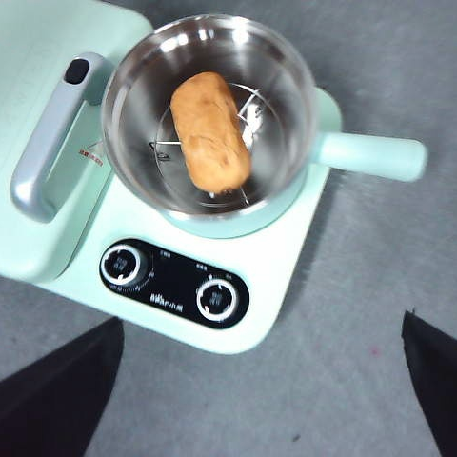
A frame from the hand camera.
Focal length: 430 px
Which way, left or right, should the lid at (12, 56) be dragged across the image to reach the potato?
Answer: right
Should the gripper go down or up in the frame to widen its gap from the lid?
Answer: down
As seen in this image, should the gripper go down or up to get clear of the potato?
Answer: down
